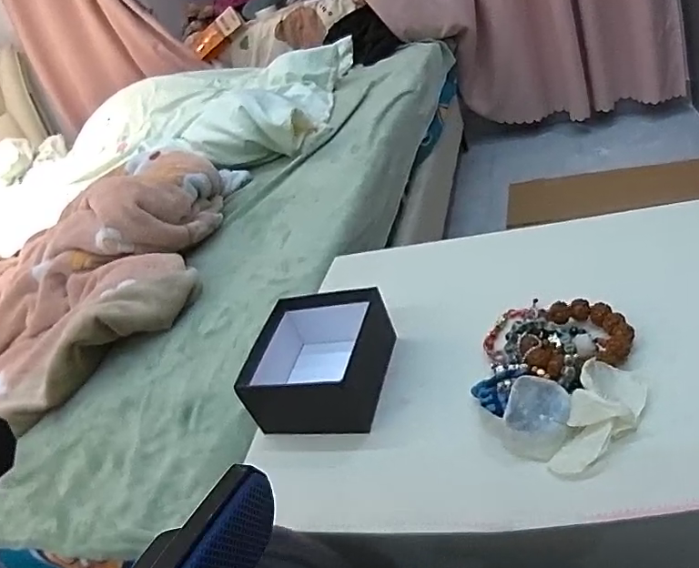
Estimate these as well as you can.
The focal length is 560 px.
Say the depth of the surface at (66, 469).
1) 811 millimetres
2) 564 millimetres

2)

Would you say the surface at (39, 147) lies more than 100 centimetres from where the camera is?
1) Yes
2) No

1)

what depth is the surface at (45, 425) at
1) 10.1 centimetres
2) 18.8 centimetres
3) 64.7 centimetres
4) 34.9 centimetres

3)

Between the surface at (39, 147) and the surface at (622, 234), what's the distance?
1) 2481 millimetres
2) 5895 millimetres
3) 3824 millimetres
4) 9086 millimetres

1)

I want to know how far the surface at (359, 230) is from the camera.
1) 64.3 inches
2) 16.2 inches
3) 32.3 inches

3)

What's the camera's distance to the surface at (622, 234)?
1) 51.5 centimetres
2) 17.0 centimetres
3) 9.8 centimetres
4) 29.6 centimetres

1)

